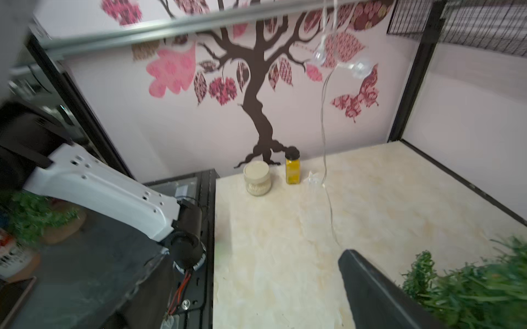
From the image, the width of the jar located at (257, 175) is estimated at 7.9 centimetres.
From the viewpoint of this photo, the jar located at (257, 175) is 56.1 centimetres away.
